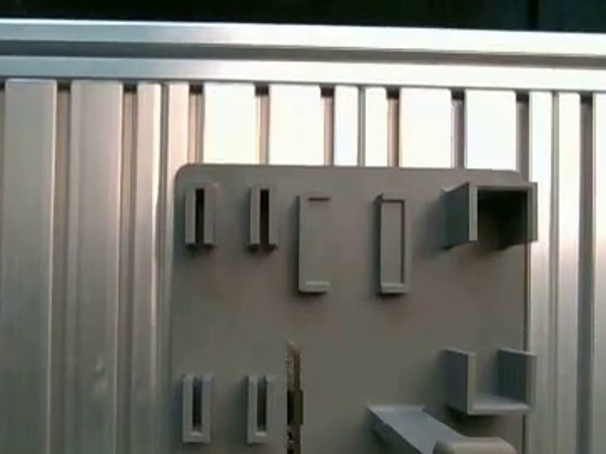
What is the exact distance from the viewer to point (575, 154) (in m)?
0.423

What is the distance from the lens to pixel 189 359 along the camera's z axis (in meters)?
0.378

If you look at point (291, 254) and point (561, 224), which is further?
point (561, 224)

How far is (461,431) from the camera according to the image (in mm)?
390

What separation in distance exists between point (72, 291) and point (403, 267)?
0.194 m

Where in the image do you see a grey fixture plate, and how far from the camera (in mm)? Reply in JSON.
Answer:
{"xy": [346, 356], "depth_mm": 387}

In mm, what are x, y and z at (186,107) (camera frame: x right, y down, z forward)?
(-70, -71, 401)

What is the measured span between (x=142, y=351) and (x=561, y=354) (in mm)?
252

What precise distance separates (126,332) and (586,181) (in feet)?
0.964

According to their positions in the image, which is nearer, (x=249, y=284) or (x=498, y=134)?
(x=249, y=284)

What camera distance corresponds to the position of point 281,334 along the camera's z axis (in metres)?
0.385

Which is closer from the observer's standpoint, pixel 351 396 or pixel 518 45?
pixel 351 396

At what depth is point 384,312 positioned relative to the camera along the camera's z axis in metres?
0.392

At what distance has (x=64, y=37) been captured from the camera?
0.397 metres

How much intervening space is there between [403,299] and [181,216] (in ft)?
0.457

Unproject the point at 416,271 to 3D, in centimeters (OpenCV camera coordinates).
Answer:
(6.6, 2.7, 39.7)

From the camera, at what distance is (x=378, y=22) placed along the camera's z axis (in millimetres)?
1277

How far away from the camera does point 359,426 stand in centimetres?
38.4
